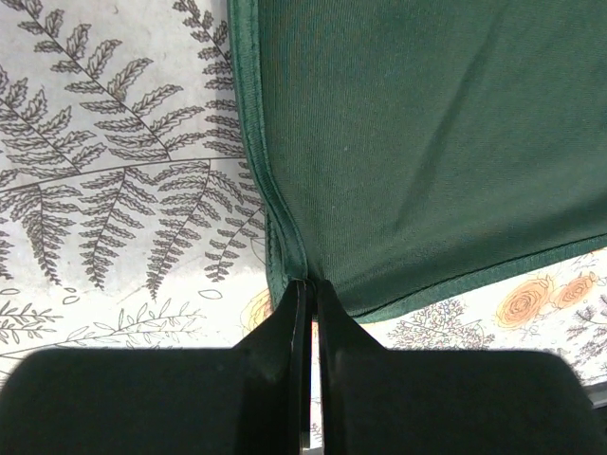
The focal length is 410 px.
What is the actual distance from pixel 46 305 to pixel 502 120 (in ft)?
0.57

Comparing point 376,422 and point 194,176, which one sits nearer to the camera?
point 376,422

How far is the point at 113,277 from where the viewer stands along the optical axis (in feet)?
0.45

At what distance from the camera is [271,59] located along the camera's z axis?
0.373ft

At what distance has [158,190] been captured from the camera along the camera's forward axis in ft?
0.41

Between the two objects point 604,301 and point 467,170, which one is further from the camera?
point 604,301

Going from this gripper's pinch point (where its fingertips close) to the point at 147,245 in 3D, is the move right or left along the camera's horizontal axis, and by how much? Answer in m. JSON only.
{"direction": "left", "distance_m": 0.055}

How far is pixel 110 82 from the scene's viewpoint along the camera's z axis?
0.350 feet

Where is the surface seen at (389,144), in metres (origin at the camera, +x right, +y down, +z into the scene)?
(0.030, -0.029, 0.140)

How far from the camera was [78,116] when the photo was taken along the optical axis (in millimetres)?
109

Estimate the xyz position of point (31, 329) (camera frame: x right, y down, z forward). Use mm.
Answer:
(-91, 34, 139)

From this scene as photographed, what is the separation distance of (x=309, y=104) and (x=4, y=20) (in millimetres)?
76

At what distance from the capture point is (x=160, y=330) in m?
0.16

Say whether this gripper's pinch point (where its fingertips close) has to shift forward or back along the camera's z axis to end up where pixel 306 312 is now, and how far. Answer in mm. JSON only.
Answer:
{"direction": "back", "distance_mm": 42}

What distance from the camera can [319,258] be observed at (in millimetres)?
157

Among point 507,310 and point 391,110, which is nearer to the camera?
point 391,110

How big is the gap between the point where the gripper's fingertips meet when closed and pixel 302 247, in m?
0.01

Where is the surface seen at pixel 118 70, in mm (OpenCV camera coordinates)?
(-47, -40, 106)

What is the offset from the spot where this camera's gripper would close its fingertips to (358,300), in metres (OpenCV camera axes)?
(0.021, 0.011, 0.028)

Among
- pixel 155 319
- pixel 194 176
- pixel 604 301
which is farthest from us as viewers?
pixel 604 301

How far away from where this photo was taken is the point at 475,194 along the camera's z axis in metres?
0.17

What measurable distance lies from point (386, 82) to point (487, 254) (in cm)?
10.6

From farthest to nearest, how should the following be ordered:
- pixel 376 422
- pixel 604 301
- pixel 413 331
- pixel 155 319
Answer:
pixel 604 301 → pixel 413 331 → pixel 155 319 → pixel 376 422

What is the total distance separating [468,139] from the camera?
14.9cm

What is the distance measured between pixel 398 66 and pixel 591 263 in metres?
0.19

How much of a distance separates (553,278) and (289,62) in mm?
199
